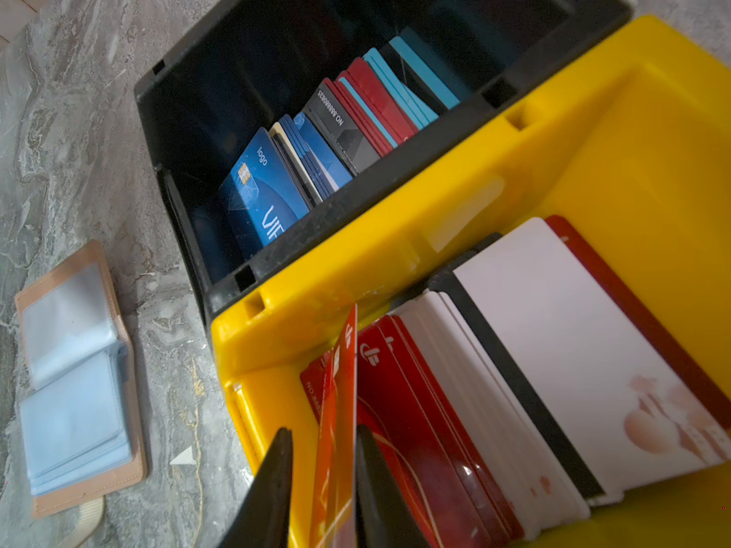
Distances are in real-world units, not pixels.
Input: From the point at column 215, row 19, how far is the point at column 290, row 103?
Output: Best guess: 2.2 inches.
Input: What's the spatial distance between the point at column 592, row 145 and the point at column 632, row 467?
Output: That's roughly 3.9 inches.
Input: In this picture, how far from the camera is the point at column 583, row 179?
Output: The camera is 4.7 inches from the point at column 583, row 179.
Input: Along the viewing direction, how far away is the point at column 215, row 19?
Output: Roughly 4.8 inches.
Input: Which of the two, the point at column 290, row 103 or the point at column 523, row 300, is further from the camera?
Output: Farther: the point at column 290, row 103
